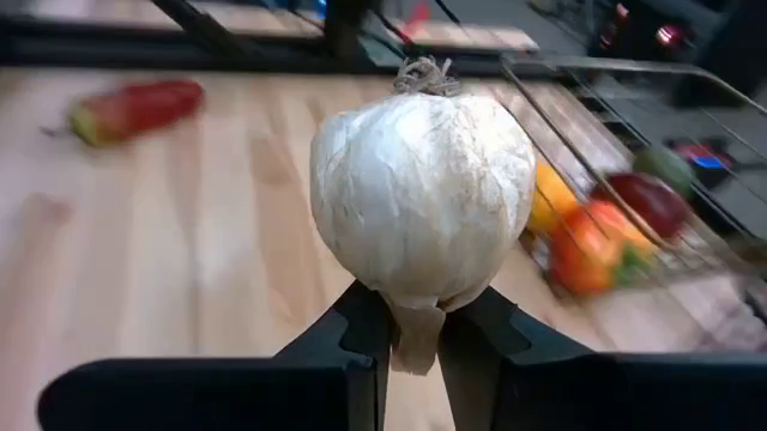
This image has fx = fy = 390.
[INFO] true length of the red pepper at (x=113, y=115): 4.7 inches
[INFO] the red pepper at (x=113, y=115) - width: 1.8 inches
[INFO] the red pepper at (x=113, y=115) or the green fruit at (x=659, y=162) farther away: the green fruit
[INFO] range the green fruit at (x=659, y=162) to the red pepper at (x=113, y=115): 21.8 inches
